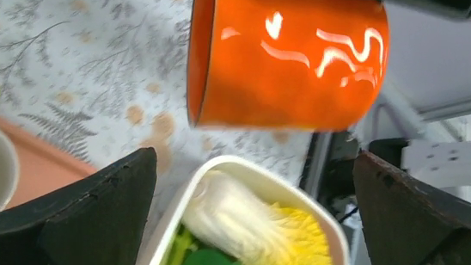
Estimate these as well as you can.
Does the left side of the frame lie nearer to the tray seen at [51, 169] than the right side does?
yes
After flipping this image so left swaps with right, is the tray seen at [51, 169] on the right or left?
right
